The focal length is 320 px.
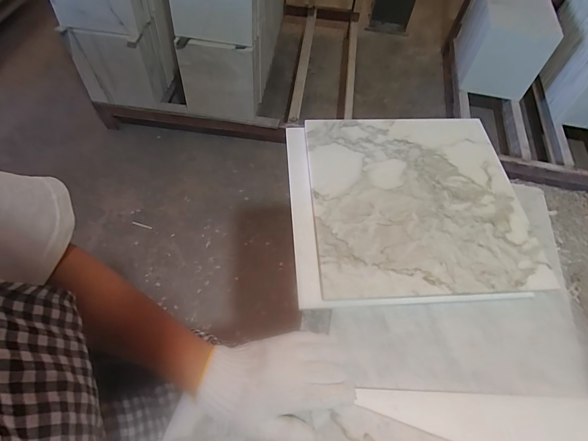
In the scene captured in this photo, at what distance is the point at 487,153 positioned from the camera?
50.2cm

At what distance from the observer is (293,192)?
47.2 cm

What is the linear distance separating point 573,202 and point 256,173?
109.9 cm

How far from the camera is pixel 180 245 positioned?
4.159 ft

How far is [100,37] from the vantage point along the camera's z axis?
3.848ft

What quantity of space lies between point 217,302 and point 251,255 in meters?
0.22

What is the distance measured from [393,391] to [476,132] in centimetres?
42.1

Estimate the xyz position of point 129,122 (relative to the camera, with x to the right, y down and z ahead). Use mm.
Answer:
(-757, -454, 1471)

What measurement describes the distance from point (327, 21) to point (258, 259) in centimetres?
136.4

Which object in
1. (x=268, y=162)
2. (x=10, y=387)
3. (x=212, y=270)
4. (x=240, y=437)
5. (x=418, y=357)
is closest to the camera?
(x=10, y=387)

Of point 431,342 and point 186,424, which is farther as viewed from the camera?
point 431,342

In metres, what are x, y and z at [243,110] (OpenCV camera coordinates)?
(-0.234, -0.512, 1.479)

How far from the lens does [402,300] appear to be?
396 millimetres

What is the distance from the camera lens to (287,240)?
49.51 inches

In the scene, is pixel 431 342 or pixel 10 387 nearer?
pixel 10 387

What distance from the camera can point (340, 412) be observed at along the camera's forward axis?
32.5 centimetres

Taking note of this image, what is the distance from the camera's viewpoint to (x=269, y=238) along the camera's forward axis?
1268 millimetres

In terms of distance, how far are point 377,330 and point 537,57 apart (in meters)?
1.61

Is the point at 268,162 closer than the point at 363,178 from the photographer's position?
No

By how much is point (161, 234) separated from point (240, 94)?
67.4 centimetres

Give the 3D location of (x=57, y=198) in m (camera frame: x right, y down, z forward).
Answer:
(-0.224, -0.021, 0.302)

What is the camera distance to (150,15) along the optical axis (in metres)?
1.22

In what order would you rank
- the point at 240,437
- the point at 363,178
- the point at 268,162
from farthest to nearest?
the point at 268,162, the point at 363,178, the point at 240,437
